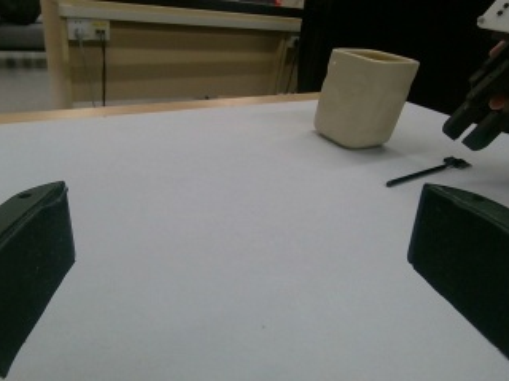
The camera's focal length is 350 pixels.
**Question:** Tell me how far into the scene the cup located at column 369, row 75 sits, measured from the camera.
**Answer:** 38.5 centimeters.

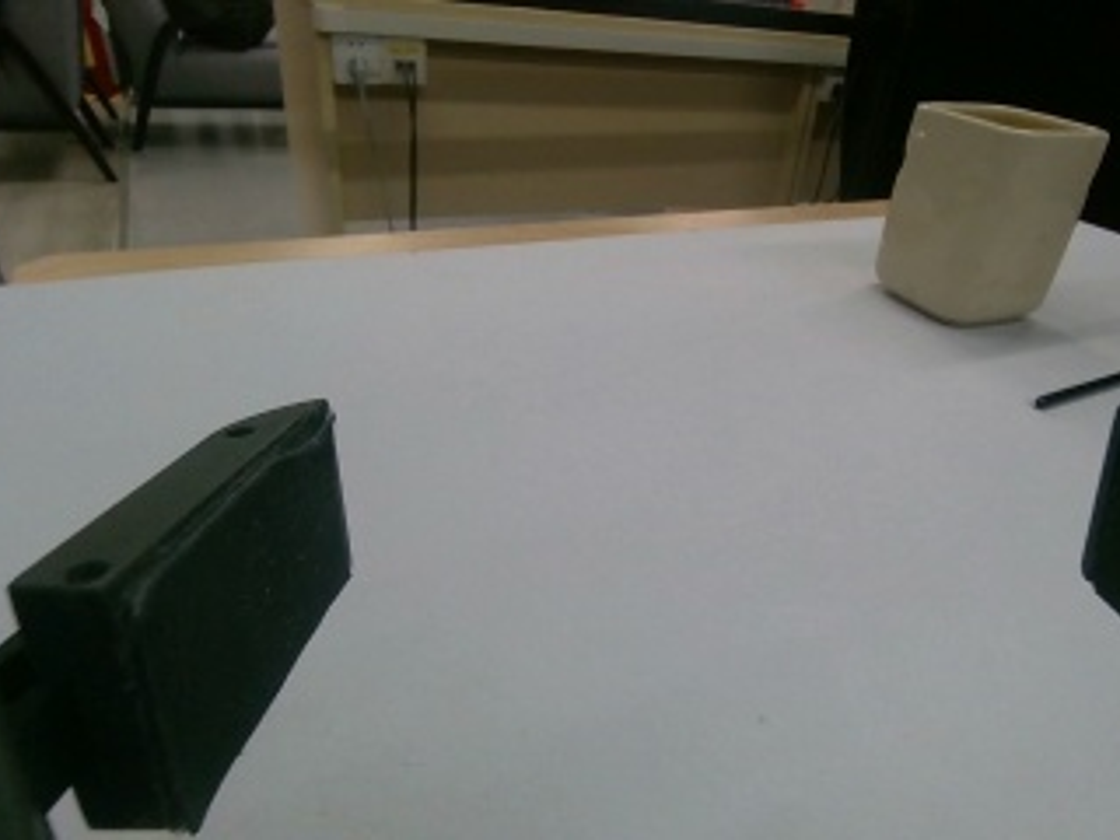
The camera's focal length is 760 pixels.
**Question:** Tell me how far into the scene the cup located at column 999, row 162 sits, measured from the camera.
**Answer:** 38.3 centimeters.

